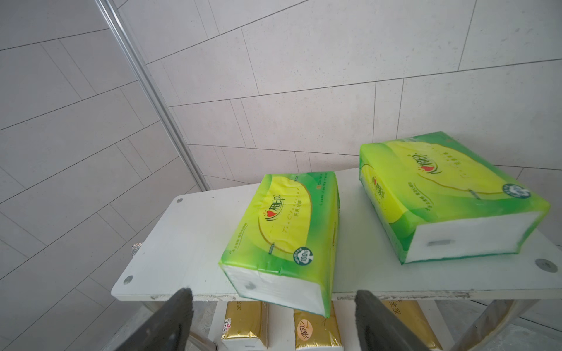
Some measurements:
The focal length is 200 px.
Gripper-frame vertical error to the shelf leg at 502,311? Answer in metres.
down: 0.122
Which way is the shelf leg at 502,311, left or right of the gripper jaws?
right
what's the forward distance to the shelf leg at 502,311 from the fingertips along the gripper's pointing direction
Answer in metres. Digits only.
0.074
